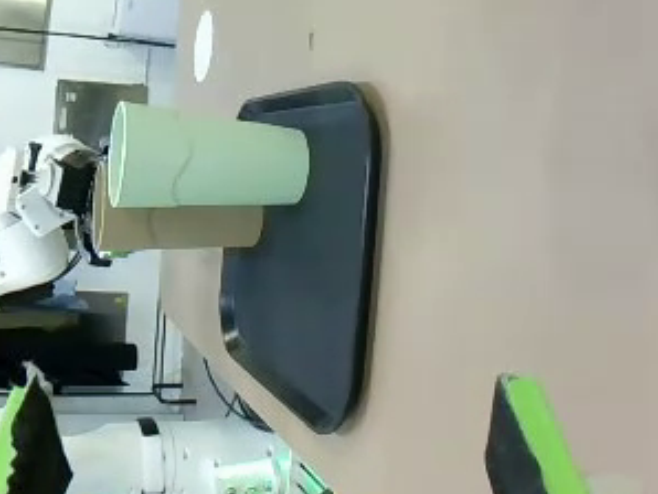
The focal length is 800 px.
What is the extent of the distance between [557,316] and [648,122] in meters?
0.103

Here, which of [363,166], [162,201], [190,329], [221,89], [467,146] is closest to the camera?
[467,146]

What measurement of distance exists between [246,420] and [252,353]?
38.5 cm

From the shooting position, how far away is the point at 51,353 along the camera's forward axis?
416.0 centimetres

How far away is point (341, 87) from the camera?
0.585 m

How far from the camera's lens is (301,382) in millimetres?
654

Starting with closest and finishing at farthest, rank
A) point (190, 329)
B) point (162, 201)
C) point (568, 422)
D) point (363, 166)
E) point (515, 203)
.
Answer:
1. point (568, 422)
2. point (515, 203)
3. point (363, 166)
4. point (162, 201)
5. point (190, 329)

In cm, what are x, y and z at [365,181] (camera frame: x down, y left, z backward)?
(-4.4, -2.5, -54.4)

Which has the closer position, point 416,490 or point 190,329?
point 416,490

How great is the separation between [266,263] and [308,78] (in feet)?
0.596

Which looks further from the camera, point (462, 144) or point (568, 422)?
point (462, 144)

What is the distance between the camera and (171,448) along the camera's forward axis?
1063 mm

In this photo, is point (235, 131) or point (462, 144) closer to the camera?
point (462, 144)

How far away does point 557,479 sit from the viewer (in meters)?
0.109

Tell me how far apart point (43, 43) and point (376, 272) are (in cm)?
405.6

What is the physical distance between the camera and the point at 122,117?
60.7cm

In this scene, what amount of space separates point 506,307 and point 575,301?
0.053m

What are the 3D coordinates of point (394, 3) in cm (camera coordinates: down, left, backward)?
(-16.6, -4.6, -53.2)

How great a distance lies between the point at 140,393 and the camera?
442.5cm

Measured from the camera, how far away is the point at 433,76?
0.482m

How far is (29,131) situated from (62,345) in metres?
1.185

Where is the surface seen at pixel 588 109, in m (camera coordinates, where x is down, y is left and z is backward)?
(-0.062, -0.121, -0.354)

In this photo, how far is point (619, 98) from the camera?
1.099ft
